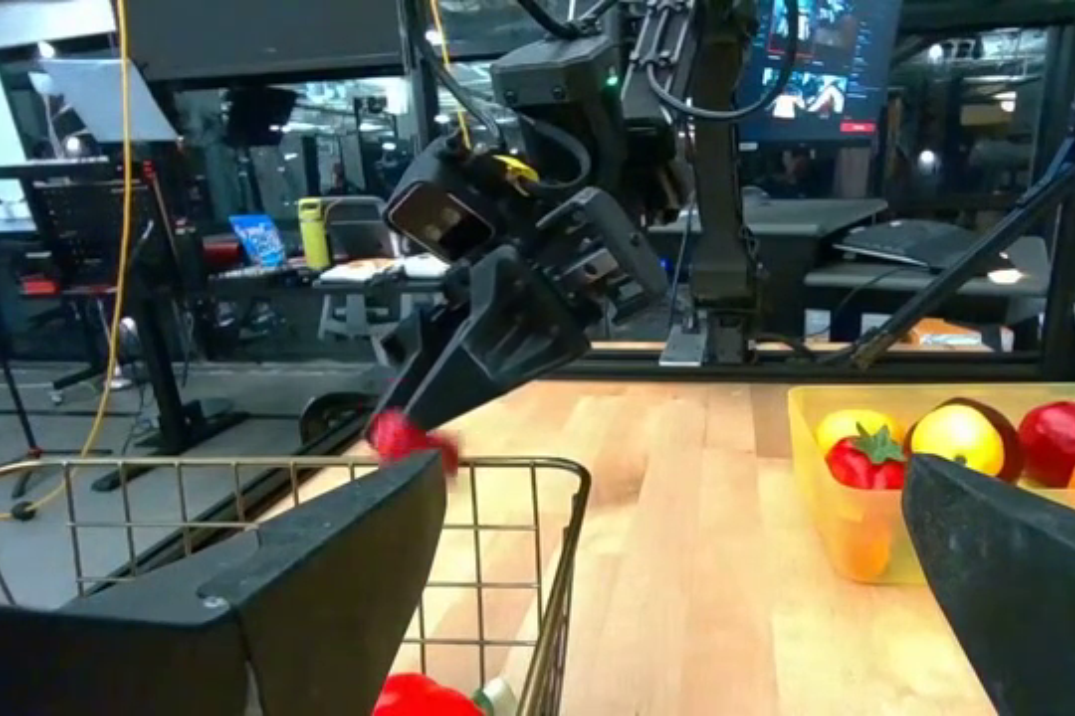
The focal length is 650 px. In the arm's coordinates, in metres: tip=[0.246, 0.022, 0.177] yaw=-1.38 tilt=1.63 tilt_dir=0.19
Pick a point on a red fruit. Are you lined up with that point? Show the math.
Red fruit: at (1066, 428)
Spot straight below the gripper: below the image
Offset right in the image ≈ 0.261 m
Offset up in the image ≈ 0.274 m
Image right, in the arm's axes = (cos(yaw), sin(yaw)) = (cos(-1.38), sin(-1.38)) = (0.190, -0.982)
Image up, in the arm's axes = (-sin(yaw), cos(yaw)) = (0.982, 0.190)
Move = offset right * image right + offset up * image up = 0.261 * (0.190, -0.982) + 0.274 * (0.982, 0.190) = (0.319, -0.204) m
Target = tip + move = (0.246, 0.022) + (0.319, -0.204) = (0.565, -0.182) m
Distance to move = sqrt(0.319^2 + (-0.204)^2) = 0.379 m
Lined up (within 0.02 m)? 0.379 >= 0.02, so no
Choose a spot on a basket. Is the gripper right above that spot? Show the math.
Basket: at (486, 633)
Spot straight below the gripper: below the image
Offset right in the image ≈ -0.096 m
Offset up in the image ≈ 0.207 m
Image right, in the arm's axes = (cos(yaw), sin(yaw)) = (cos(-1.38), sin(-1.38)) = (0.190, -0.982)
Image up, in the arm's axes = (-sin(yaw), cos(yaw)) = (0.982, 0.190)
Move = offset right * image right + offset up * image up = -0.096 * (0.190, -0.982) + 0.207 * (0.982, 0.190) = (0.185, 0.134) m
Target = tip + move = (0.246, 0.022) + (0.185, 0.134) = (0.431, 0.156) m
Distance to move = sqrt(0.185^2 + 0.134^2) = 0.228 m
Lined up (within 0.02 m)? 0.228 >= 0.02, so no
